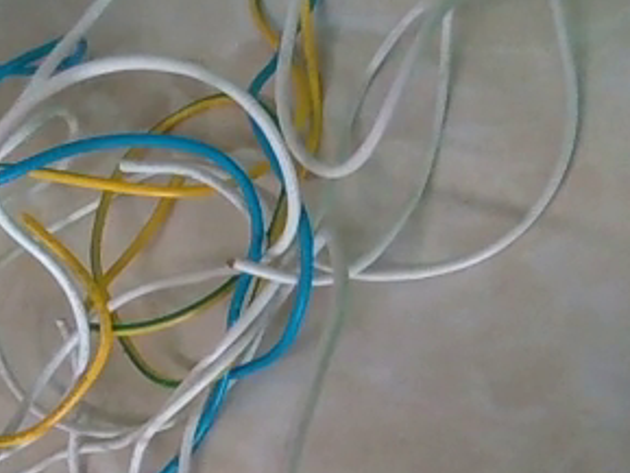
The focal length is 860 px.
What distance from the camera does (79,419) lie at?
0.167m

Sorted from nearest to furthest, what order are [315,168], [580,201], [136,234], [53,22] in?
[580,201] → [315,168] → [136,234] → [53,22]

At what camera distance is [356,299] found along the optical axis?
0.144m

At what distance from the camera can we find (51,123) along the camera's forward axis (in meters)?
0.196

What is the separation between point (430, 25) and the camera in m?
0.155

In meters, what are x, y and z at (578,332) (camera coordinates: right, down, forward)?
(0.039, 0.014, 0.124)

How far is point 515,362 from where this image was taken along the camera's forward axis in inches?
5.00

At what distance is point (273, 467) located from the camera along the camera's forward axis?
0.467ft

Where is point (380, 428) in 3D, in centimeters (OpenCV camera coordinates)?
(1.0, 3.1, 13.5)

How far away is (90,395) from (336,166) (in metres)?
0.066

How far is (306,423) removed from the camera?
0.141m

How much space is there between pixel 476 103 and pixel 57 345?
0.314 feet

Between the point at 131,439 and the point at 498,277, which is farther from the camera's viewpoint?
the point at 131,439

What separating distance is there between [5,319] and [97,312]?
3.2 cm

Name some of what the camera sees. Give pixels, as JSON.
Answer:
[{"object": "cables", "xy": [116, 258]}]

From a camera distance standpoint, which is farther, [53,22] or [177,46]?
[53,22]

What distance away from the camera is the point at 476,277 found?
0.135m

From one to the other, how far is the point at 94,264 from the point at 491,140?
7.9cm
